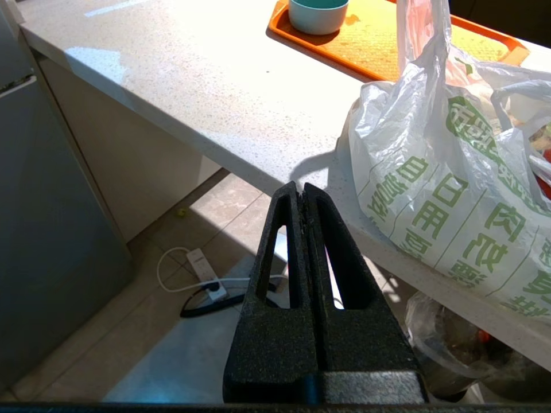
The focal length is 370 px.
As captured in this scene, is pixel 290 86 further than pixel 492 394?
No

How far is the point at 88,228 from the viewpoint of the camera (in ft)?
3.27

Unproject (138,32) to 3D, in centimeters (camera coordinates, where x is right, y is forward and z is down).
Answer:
(-25.4, 69.0, -32.2)

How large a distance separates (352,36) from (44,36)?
1.835ft

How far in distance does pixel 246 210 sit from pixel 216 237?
17.3 cm

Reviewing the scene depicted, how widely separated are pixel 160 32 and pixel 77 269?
696 millimetres

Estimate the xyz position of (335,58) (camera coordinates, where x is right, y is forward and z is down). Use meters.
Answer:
(0.101, 0.636, -0.250)

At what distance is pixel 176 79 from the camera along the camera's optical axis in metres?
0.59

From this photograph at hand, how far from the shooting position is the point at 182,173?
1353mm

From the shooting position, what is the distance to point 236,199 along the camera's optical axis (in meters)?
1.54

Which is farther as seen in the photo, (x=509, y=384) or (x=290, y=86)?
(x=509, y=384)

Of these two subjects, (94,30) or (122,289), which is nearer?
(94,30)

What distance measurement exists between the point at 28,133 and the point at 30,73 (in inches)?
4.81

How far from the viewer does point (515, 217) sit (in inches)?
10.94

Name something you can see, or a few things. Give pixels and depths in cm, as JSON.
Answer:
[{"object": "bag", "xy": [479, 195], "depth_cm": 28.7}]

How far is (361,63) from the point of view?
631 millimetres

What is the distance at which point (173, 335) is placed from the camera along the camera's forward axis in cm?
118.0

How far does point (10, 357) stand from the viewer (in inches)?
39.27
